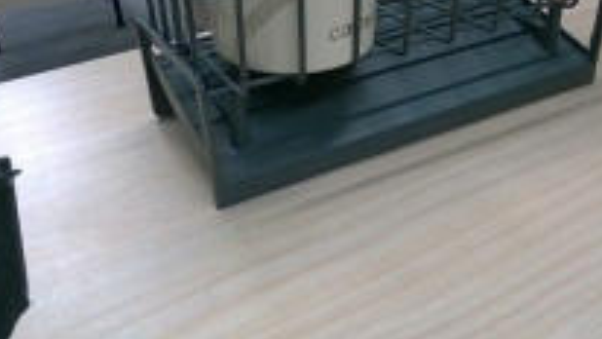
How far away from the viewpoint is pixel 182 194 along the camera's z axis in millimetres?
291

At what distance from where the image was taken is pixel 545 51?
36.1cm

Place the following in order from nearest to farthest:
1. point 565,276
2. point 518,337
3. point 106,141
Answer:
point 518,337 < point 565,276 < point 106,141

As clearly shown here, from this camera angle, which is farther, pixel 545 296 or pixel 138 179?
pixel 138 179

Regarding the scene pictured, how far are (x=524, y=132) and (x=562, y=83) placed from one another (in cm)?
5.2

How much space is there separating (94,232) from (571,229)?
0.20m

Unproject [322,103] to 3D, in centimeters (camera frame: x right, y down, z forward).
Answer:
(1.0, -3.3, 31.2)

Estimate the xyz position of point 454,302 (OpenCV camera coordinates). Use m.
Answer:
(0.054, 0.047, 0.232)

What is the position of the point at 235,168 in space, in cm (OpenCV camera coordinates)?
(-2.9, -0.1, 28.0)

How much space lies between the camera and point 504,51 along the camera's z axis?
35.7 cm

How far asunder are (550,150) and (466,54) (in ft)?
0.24

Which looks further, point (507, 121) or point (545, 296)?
point (507, 121)

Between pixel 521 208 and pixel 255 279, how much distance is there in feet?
0.39

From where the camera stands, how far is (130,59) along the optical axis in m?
0.42

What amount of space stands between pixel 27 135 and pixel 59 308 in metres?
0.14

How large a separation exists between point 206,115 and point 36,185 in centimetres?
10.1

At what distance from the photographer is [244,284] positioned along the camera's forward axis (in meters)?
0.24

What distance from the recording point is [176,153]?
320 millimetres

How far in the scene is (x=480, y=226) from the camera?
26.6 centimetres

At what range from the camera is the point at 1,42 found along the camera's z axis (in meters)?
2.10

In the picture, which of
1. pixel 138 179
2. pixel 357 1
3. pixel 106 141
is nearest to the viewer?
pixel 357 1

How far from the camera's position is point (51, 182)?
301 mm
